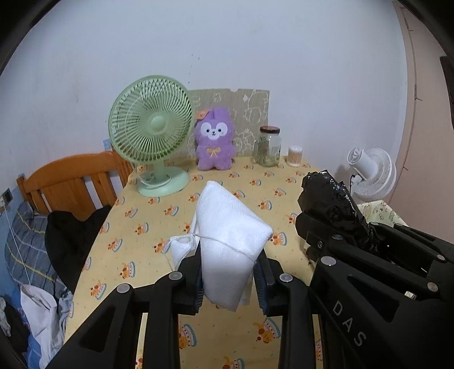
Suppose a depth sensor's output is colored so far things are bright and near things are dark. Which of the purple plush toy or the green desk fan shows up darker?
Answer:
the green desk fan
Would the green desk fan appear on the left or right if this photo were shown unmirrored?
Answer:
left
Suppose a robot must pull the green desk fan, not push it, so it ends up further off-centre in the image. Which side of the green desk fan should the gripper hold, right or left?
Answer:
left
